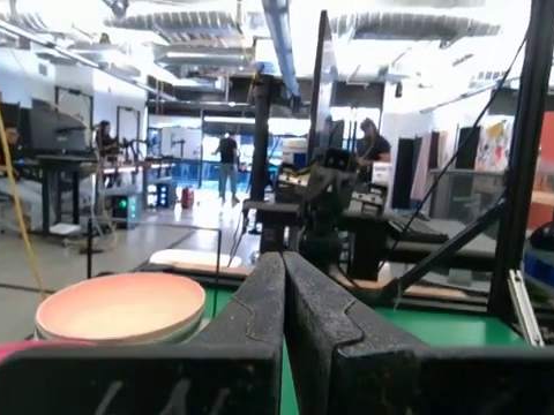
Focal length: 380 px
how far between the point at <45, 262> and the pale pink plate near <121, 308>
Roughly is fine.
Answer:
3.5 metres
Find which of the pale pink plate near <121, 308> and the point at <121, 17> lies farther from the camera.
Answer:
the point at <121, 17>
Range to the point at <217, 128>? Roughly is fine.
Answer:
5.6 metres
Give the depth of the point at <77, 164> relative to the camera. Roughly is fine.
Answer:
4.1 metres
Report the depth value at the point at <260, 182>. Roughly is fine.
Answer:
1.2 metres
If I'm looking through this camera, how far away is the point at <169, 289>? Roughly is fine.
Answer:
0.5 metres
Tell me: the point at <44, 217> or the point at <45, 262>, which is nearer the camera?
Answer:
the point at <45, 262>
